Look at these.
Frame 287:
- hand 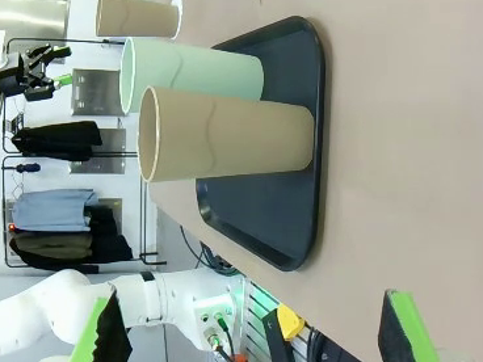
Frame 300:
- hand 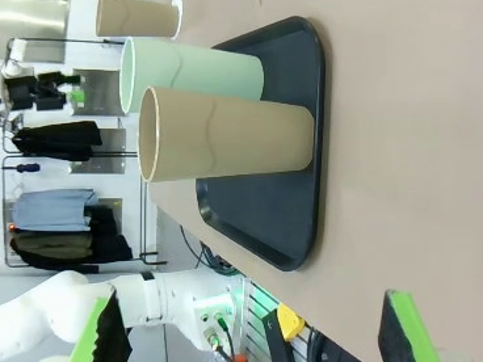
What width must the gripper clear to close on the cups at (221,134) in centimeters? approx. 7.1 cm
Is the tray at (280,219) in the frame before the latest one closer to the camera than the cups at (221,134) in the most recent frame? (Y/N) N
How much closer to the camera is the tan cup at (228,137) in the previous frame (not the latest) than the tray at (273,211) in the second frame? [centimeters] 12.2 cm
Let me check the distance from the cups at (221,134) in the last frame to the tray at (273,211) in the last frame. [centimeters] approx. 15.6 cm
